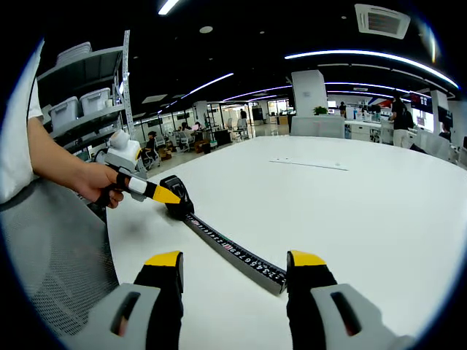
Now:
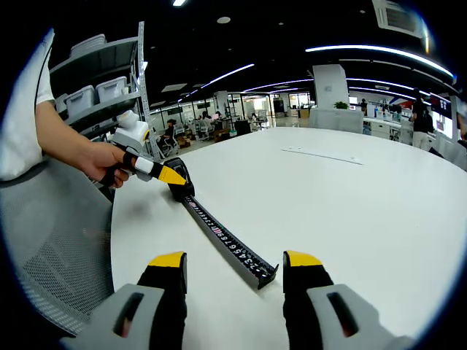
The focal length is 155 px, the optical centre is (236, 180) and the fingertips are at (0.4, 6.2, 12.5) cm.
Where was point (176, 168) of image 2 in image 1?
[175, 186]
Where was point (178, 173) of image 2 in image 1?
[175, 191]
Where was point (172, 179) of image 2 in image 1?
[167, 198]
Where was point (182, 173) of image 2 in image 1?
[182, 191]
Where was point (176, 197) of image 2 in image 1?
[175, 215]
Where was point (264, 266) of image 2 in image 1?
[281, 273]
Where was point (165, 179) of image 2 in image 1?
[159, 198]
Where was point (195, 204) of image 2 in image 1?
[197, 222]
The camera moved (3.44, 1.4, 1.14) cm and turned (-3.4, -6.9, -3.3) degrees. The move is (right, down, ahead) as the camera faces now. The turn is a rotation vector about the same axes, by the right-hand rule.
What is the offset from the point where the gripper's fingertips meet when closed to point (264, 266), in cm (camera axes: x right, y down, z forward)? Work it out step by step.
Match in image 1: (281, 273)
Lens distortion: too large to triangulate
Depth ≈ 13.6 cm
Right of the camera ≈ 2.8 cm
Down from the camera ≈ 8.6 cm
Offset = (right, down, depth) - fingertips = (2.8, 8.6, 13.6) - (0.4, 6.2, 12.5) = (2.4, 2.4, 1.1) cm
Is that point where the fingertips would close? no
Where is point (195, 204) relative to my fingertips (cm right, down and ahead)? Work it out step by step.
Match in image 1: (197, 222)
Lens distortion: small
With the camera's turn undone = (197, 222) rotated by (3.4, 6.9, 3.3) degrees = (215, 210)
Disparity in x = 215 - 195 = 20 px
Pixels from centre = 215 - 236 = -21 px
Depth = (focal length · move right - pixels from centre · move ahead) / disparity = (155 · 3.44 - (-21) · 1.14) / 20 = (533.2 - (-23.94)) / 20 = 557.14 / 20 = 27.9 cm
Right of the camera ≈ -7.6 cm
Down from the camera ≈ 4.5 cm
Offset = (right, down, depth) - fingertips = (-7.6, 4.5, 27.9) - (0.4, 6.2, 12.5) = (-8.0, -1.7, 15.4) cm
Is that point where the fingertips would close? no
